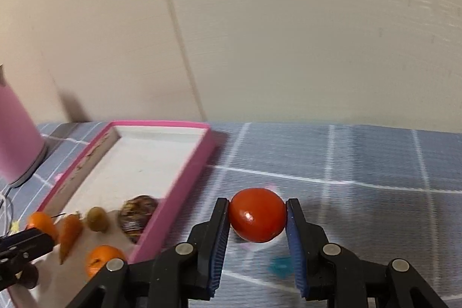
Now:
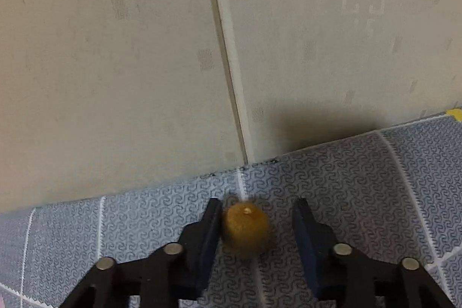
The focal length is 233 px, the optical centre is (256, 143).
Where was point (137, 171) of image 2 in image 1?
[431, 106]
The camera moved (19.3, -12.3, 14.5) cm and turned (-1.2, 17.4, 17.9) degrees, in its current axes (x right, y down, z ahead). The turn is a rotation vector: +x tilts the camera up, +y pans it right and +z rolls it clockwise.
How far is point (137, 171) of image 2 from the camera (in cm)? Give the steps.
Same point in image 1: (431, 106)
Lens distortion: too large to triangulate
Depth ~ 13.4 cm
